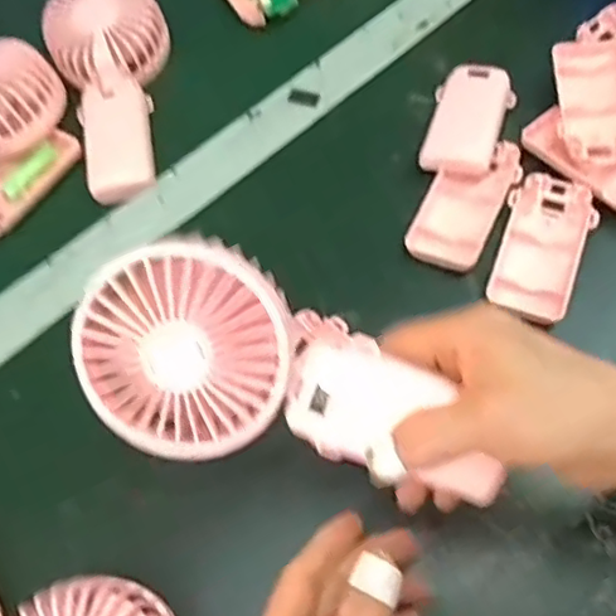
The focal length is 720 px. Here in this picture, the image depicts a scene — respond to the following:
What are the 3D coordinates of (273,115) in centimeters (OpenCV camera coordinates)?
(-2.4, -13.6, 50.7)

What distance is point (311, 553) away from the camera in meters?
0.33

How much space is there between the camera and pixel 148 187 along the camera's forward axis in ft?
1.65

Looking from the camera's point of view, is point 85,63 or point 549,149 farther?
point 85,63

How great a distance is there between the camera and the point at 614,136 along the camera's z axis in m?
0.45

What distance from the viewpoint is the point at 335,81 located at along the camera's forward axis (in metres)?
0.52

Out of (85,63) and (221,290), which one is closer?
(221,290)

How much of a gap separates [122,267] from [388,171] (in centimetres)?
24.2

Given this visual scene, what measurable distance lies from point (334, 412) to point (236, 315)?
2.28 inches

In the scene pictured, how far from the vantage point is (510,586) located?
359 millimetres

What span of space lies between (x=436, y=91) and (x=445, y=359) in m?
0.26

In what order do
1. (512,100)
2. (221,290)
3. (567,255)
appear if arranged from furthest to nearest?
(512,100), (567,255), (221,290)

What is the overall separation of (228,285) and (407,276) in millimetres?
184

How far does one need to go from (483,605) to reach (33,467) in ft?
0.84

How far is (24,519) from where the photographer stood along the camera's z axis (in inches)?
15.75

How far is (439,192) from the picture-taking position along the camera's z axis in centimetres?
45.6

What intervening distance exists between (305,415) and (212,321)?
0.06m

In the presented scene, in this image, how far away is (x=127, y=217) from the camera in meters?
0.49

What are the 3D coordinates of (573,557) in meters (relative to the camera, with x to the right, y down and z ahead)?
(0.136, 0.128, 0.363)

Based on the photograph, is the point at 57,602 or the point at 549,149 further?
the point at 549,149

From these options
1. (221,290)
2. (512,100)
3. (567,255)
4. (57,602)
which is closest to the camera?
(221,290)

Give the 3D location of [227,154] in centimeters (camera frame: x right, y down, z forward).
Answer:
(-5.6, -10.7, 50.0)

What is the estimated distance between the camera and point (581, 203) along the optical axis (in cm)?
43.8
